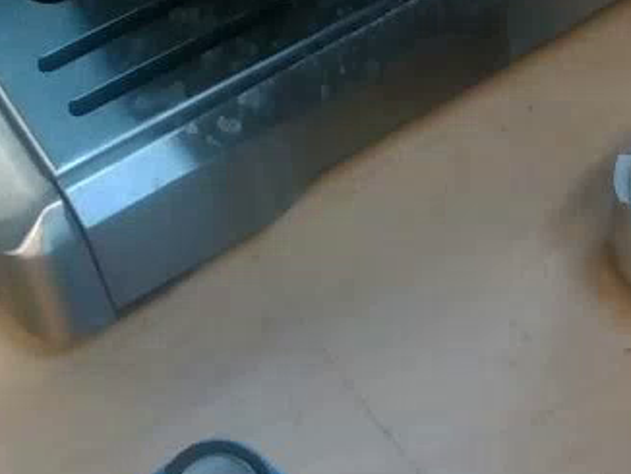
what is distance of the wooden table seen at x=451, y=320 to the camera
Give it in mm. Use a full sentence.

Measured from the camera, the wooden table seen at x=451, y=320 is 336 mm away.

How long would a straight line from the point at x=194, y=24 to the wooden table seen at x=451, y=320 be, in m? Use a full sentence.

Measured point to point, the point at x=194, y=24 and the wooden table seen at x=451, y=320 are 0.110 m apart.

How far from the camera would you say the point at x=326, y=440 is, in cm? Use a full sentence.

The point at x=326, y=440 lies at roughly 31.8 cm from the camera.

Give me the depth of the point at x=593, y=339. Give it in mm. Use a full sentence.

Relative to the camera, the point at x=593, y=339 sits at a depth of 338 mm.

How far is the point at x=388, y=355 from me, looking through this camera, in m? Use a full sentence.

In camera coordinates, the point at x=388, y=355 has a depth of 0.330 m.

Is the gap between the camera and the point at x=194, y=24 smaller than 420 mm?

Yes

